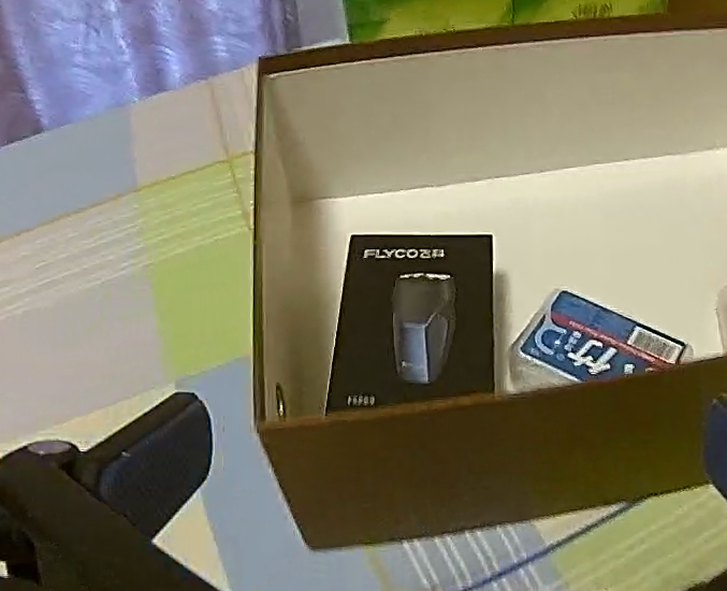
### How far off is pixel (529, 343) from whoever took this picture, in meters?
From the lens, pixel (529, 343) is about 0.407 m away.

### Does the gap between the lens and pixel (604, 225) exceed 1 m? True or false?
False.

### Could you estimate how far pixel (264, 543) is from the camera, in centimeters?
Looking through the camera, pixel (264, 543) is about 38.2 cm away.

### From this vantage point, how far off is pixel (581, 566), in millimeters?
Measured from the camera, pixel (581, 566) is 357 mm away.

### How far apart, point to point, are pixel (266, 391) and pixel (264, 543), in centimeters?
In the real scene, pixel (266, 391) and pixel (264, 543) are separated by 11.7 cm, point to point.

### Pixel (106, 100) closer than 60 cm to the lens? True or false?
False.

